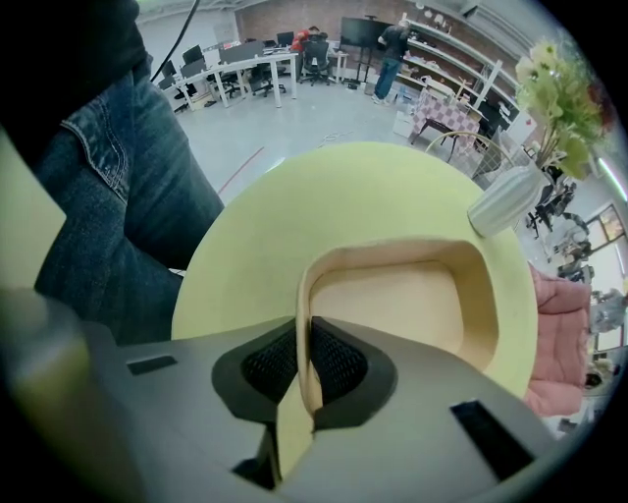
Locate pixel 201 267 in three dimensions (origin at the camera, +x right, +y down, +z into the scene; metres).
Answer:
(-0.107, 0.022, 0.127)

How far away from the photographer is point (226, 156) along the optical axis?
1.262m

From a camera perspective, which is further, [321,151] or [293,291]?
[321,151]

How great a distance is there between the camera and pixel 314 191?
161 mm

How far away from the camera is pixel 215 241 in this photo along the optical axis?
0.138 m

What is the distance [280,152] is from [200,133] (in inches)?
59.40

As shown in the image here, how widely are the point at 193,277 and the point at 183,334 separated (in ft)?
0.185

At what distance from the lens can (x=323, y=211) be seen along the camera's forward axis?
15.0cm

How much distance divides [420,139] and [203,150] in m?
2.804

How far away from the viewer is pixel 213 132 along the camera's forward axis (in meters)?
1.507

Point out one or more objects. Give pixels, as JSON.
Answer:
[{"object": "container", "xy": [392, 296]}]

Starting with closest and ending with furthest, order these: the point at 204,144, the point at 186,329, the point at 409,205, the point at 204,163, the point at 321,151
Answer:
the point at 186,329, the point at 409,205, the point at 321,151, the point at 204,163, the point at 204,144

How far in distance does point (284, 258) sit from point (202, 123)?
3.055 metres

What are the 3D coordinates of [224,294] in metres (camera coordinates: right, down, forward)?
(-0.076, 0.043, 0.118)

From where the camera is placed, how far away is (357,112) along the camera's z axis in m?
1.710

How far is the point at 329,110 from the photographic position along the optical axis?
1.688 m

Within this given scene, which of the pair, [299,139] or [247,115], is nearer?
[299,139]

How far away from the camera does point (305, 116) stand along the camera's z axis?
159.0cm
